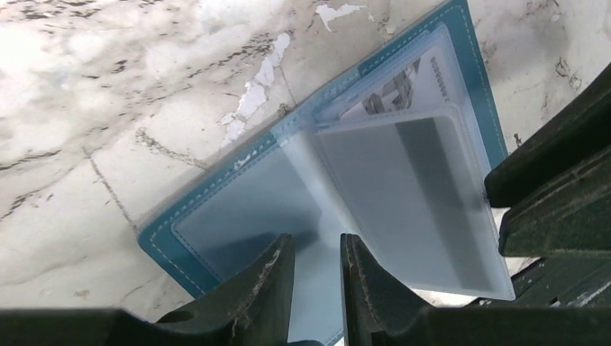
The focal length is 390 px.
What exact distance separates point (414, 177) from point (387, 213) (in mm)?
25

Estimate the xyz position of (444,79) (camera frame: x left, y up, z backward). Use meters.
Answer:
(-0.063, 0.042, -0.172)

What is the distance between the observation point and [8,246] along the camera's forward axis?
0.406 feet

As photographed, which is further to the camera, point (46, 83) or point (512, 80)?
point (512, 80)

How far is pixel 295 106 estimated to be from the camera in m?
0.150

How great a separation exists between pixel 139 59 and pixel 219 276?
8.0cm

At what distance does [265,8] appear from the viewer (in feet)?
0.448

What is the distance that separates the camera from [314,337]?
17.9 cm

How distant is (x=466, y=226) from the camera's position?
133 mm

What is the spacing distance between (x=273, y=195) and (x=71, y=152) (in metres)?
0.067

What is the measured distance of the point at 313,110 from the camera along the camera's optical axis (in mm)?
151

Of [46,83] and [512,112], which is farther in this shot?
[512,112]

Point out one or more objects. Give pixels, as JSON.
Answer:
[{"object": "clear pocket leaf", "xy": [404, 198]}]

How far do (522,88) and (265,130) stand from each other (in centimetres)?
14.1

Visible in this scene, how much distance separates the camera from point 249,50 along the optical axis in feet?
0.452

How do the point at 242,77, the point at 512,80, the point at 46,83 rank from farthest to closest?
1. the point at 512,80
2. the point at 242,77
3. the point at 46,83

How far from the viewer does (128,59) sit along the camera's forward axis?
4.89 inches

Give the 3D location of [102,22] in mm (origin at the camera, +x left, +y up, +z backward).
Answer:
(58, 43, -119)
